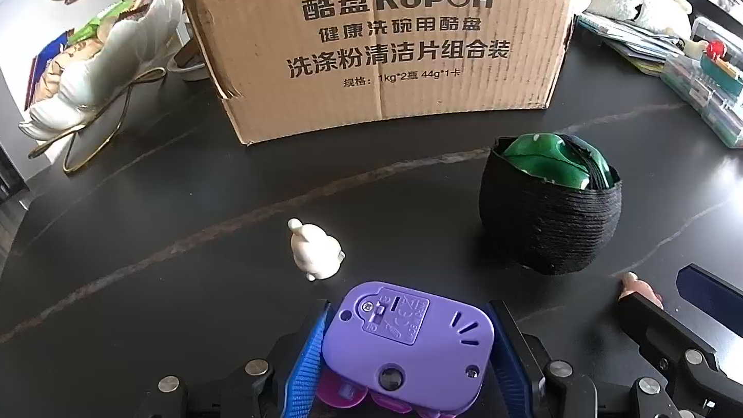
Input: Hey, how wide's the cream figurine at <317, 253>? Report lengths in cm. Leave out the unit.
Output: 1.8
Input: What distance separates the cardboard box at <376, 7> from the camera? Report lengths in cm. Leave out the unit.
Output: 14.0
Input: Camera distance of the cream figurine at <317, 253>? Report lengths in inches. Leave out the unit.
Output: 5.1
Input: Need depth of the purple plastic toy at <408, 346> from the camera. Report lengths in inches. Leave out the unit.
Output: 3.8
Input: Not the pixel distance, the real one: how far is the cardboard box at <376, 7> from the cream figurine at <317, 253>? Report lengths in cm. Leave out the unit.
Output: 13.0
